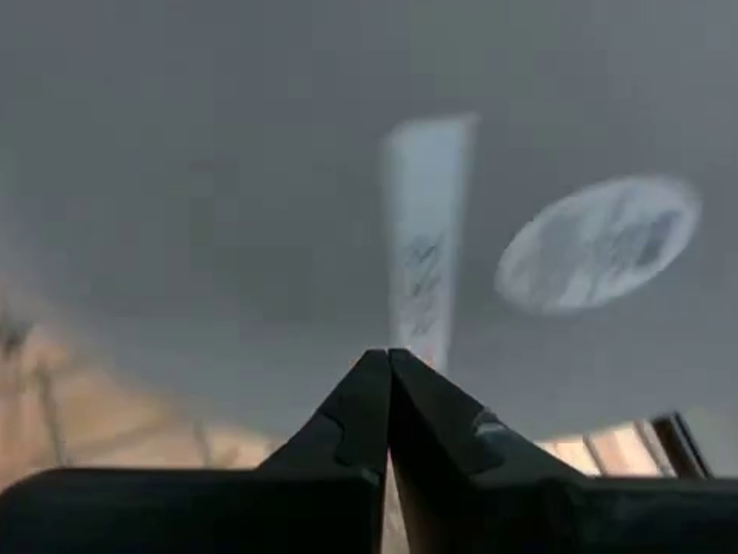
Q1. Which is more close to camera, the surface at 99,511 or the surface at 355,410?
A1. The surface at 99,511

Q2. Depth comparison between the surface at 22,383 and the surface at 457,448: which is farther?
A2. The surface at 22,383

Q3. Checking: how far is the surface at 426,408 from my camera right now? Report lengths in cm.
A3. Around 7.7 cm

Q4. Estimate, in the real 3D scene, the distance from the surface at 426,408 to the surface at 388,403. Report lengths in cm.
A4. Around 0.6 cm

Q5. Need depth of the surface at 113,513 from the camera. Report lengths in cm.
A5. Around 3.4 cm

